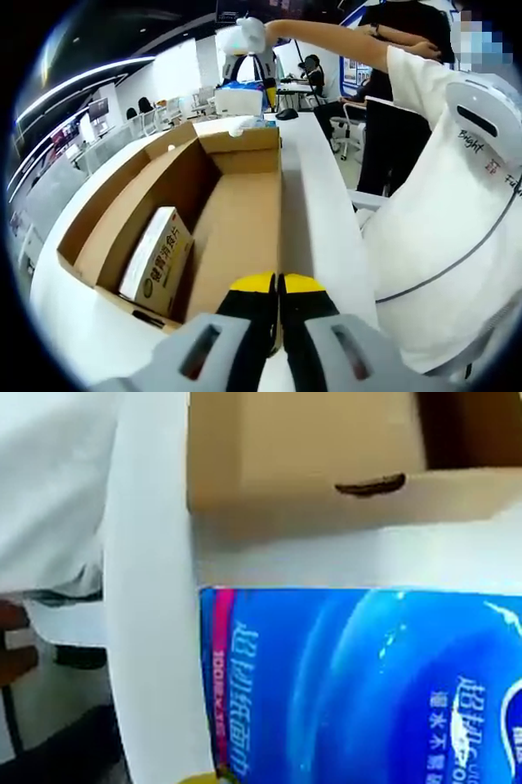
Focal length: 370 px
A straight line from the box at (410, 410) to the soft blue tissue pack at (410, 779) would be 242 millimeters long.
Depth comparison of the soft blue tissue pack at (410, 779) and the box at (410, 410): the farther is the box.
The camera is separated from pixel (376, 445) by 224 millimeters.
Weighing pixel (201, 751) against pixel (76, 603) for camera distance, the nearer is pixel (201, 751).
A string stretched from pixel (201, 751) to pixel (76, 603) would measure 243 millimeters.
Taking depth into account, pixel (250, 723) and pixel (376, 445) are 211 millimeters apart.
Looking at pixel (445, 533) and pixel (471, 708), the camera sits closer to pixel (471, 708).
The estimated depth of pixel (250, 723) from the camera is 68 millimeters.
